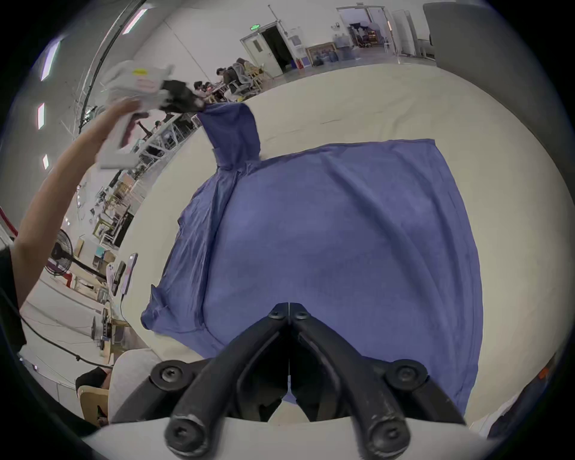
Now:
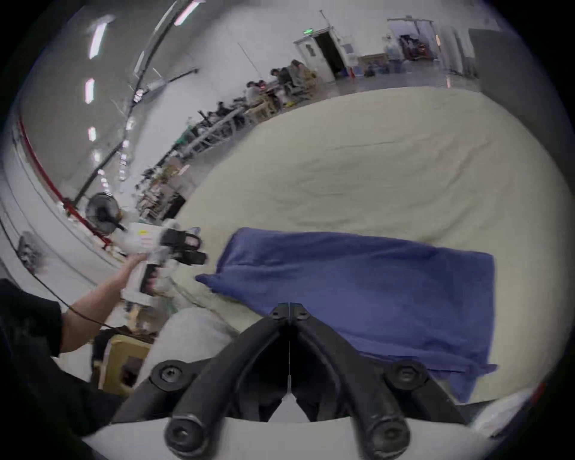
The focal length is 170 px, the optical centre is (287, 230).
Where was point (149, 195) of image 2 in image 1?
[104, 218]
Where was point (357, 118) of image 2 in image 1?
[294, 103]
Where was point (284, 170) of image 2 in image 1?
[211, 175]
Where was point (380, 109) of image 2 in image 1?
[320, 91]
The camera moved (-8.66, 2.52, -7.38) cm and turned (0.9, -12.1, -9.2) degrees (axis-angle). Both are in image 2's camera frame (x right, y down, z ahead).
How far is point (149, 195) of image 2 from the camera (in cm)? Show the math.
Match in image 1: (104, 218)
Lens distortion: too large to triangulate
Estimated depth ~ 406.9 cm
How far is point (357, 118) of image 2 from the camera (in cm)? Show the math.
Match in image 1: (294, 103)
Lens distortion: too large to triangulate
Estimated depth ~ 59.0 cm
